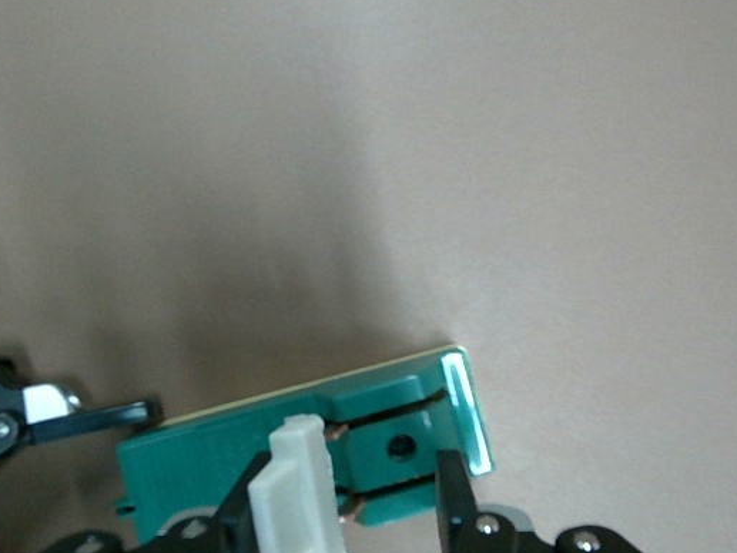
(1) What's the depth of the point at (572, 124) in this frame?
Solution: Somewhere near 22.0 cm.
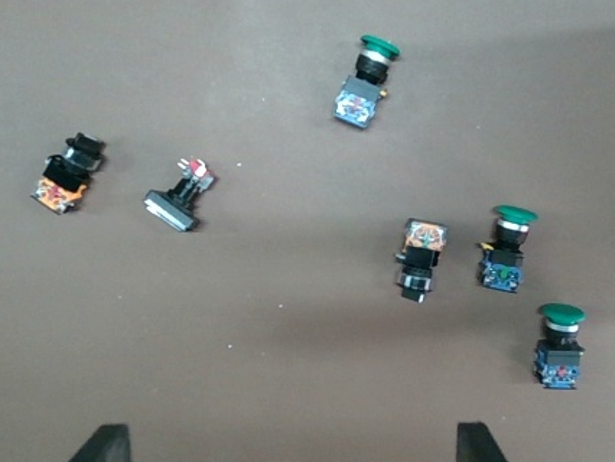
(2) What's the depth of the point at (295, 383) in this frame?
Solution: Somewhere near 57.2 cm.
